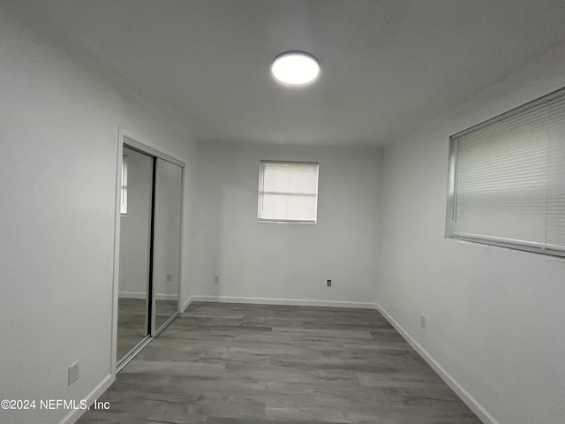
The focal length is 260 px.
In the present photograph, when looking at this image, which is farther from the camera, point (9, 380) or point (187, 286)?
point (187, 286)

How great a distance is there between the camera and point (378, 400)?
2064 millimetres

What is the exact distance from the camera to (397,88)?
2045mm

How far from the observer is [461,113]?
2273 millimetres

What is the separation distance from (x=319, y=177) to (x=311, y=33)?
110 inches

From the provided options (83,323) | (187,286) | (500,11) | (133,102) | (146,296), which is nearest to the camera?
(500,11)

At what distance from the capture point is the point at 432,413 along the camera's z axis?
194 centimetres

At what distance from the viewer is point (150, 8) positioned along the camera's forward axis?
4.19ft

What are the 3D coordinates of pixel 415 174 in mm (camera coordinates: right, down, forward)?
(1588, -448, 3057)

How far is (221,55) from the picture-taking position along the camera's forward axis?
5.44 ft

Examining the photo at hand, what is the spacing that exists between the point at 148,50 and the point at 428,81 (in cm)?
197

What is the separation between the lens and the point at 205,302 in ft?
13.4

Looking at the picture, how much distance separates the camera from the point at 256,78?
1.94 m

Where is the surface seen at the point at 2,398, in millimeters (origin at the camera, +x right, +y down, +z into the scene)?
(-1396, 930, 1273)

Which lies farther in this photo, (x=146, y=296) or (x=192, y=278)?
(x=192, y=278)

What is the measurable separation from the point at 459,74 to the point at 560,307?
5.17 ft

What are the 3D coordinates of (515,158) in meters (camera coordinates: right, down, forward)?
(1.66, -0.38, 1.82)

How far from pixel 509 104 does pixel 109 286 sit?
331 cm

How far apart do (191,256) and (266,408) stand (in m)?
2.53

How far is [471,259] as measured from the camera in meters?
2.09

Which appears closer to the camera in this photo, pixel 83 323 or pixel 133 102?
pixel 83 323

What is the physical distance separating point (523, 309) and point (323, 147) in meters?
3.11

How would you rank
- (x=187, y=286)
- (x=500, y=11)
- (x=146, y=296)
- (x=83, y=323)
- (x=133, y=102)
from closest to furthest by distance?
1. (x=500, y=11)
2. (x=83, y=323)
3. (x=133, y=102)
4. (x=146, y=296)
5. (x=187, y=286)
